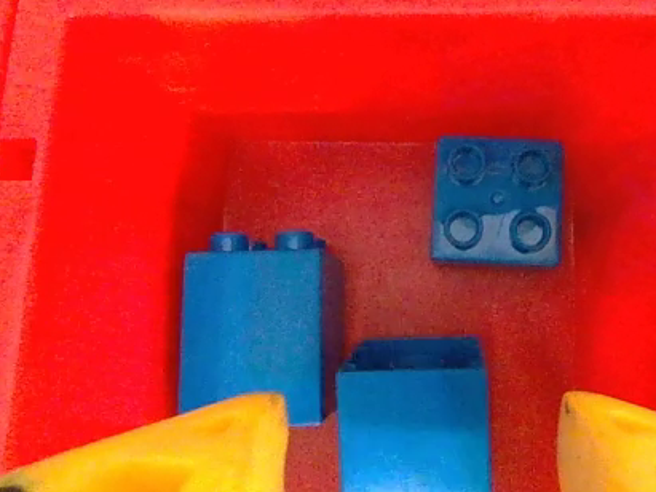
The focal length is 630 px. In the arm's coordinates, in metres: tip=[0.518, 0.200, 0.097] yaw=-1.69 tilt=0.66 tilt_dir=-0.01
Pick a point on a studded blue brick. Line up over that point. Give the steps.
Studded blue brick: at (412, 401)
Spot straight below the gripper: (438, 393)
Error right in the picture ≈ -0.005 m
Error up in the picture ≈ -0.002 m
Picture right, in the arm's axes = (cos(yaw), sin(yaw)) = (cos(-1.69), sin(-1.69)) = (-0.119, -0.993)
Picture up, in the arm's axes = (-sin(yaw), cos(yaw)) = (0.993, -0.119)
Move = error right * picture right + error up * picture up = -0.005 * (-0.119, -0.993) + (-0.002) * (0.993, -0.119) = (-0.001, 0.005) m
Target = tip + move = (0.518, 0.200) + (-0.001, 0.005) = (0.517, 0.205) m
Distance to move = sqrt((-0.001)^2 + 0.005^2) = 0.005 m
Lined up to begin with (within 0.02 m)? 0.005 < 0.02, so yes
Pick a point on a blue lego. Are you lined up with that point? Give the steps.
Blue lego: at (498, 186)
Spot straight below the gripper: (438, 393)
Error right in the picture ≈ 0.015 m
Error up in the picture ≈ 0.047 m
Picture right, in the arm's axes = (cos(yaw), sin(yaw)) = (cos(-1.69), sin(-1.69)) = (-0.119, -0.993)
Picture up, in the arm's axes = (-sin(yaw), cos(yaw)) = (0.993, -0.119)
Move = error right * picture right + error up * picture up = 0.015 * (-0.119, -0.993) + 0.047 * (0.993, -0.119) = (0.045, -0.020) m
Target = tip + move = (0.518, 0.200) + (0.045, -0.020) = (0.563, 0.180) m
Distance to move = sqrt(0.045^2 + (-0.020)^2) = 0.049 m
Lined up (within 0.02 m)? 0.049 >= 0.02, so no
